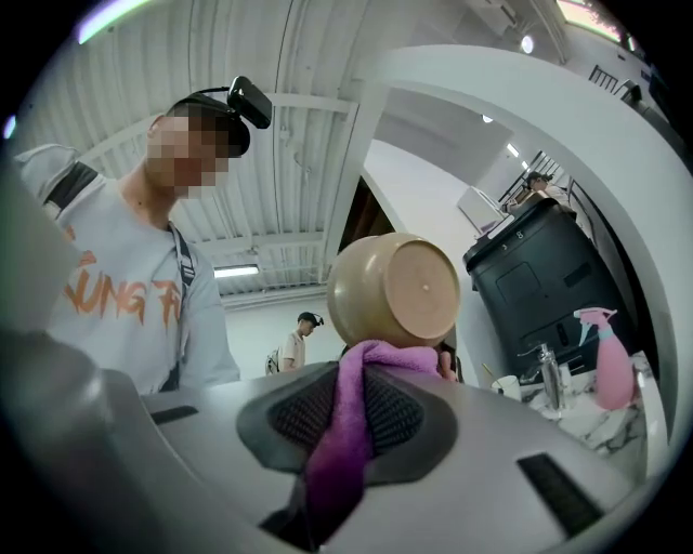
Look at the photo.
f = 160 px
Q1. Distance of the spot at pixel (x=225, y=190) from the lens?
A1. about 4.5 feet

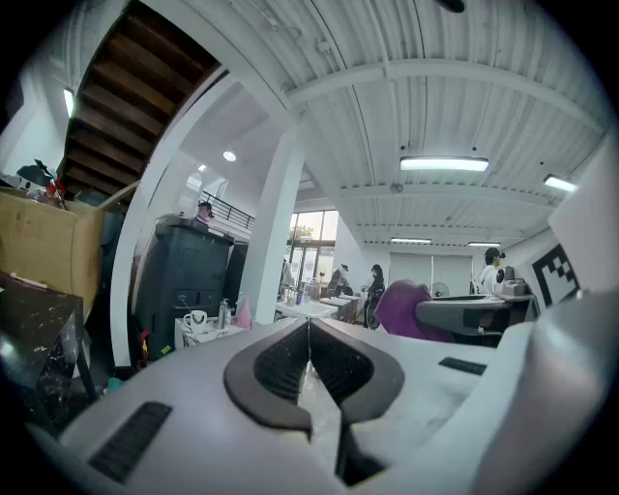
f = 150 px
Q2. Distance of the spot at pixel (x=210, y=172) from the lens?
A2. about 13.5 feet

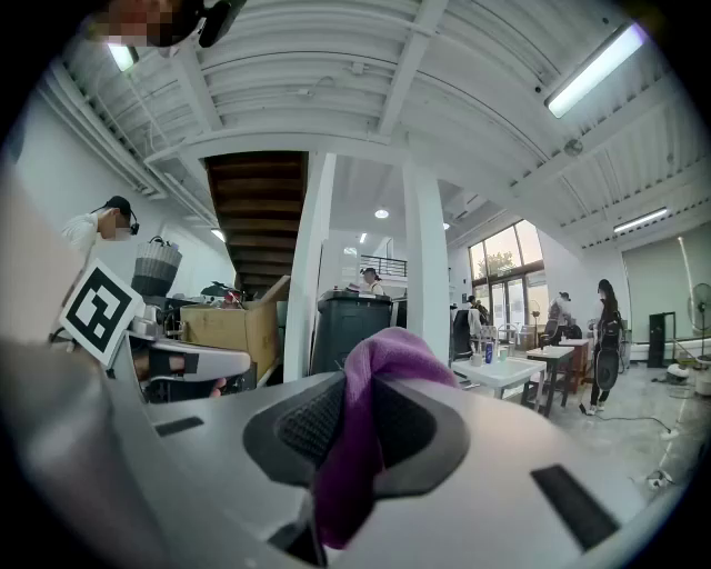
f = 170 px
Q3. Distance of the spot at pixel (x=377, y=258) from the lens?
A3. about 20.0 feet

